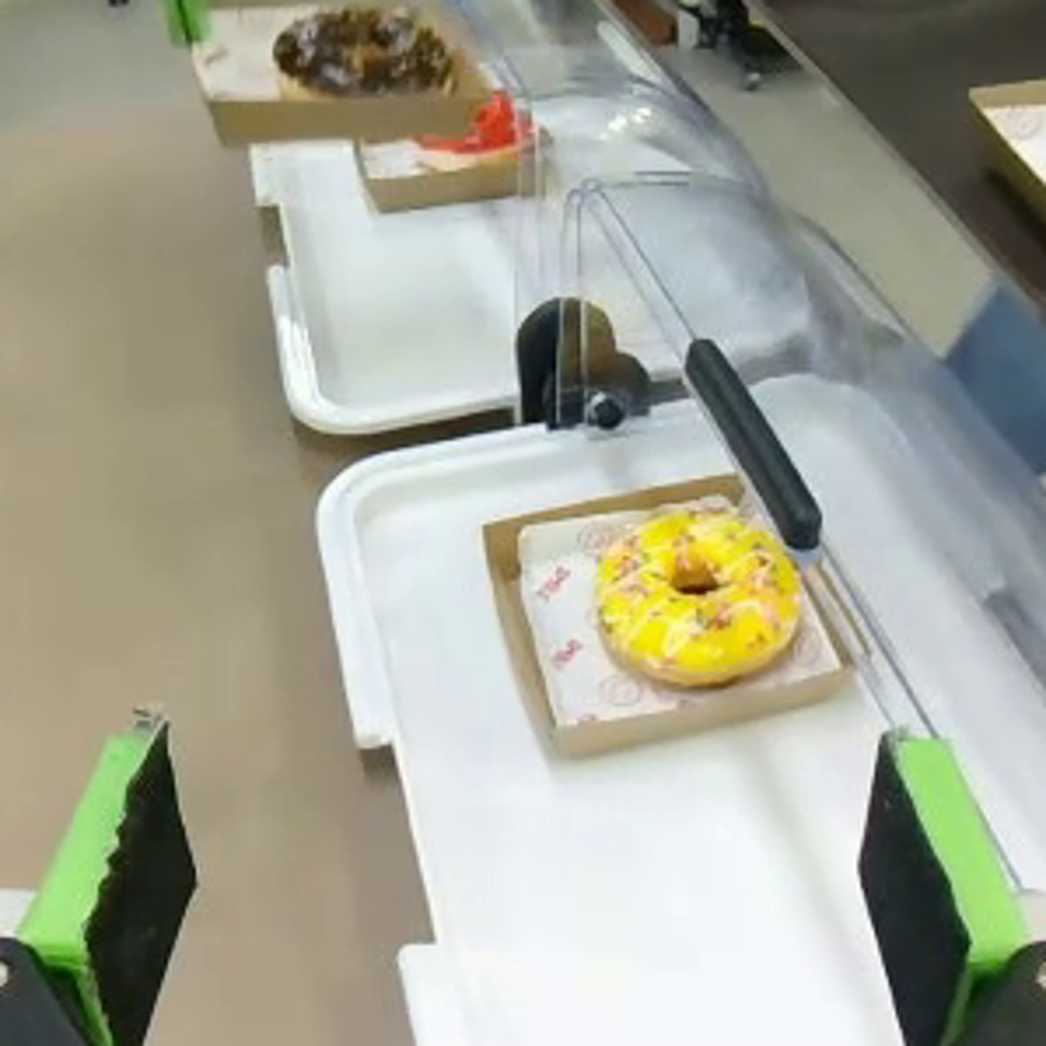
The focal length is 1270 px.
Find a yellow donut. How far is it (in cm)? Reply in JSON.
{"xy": [694, 592], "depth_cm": 56.3}
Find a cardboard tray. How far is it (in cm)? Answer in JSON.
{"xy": [236, 71], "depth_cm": 62.8}
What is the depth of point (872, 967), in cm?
43.3
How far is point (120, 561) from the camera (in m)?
0.644
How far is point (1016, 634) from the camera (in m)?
0.545
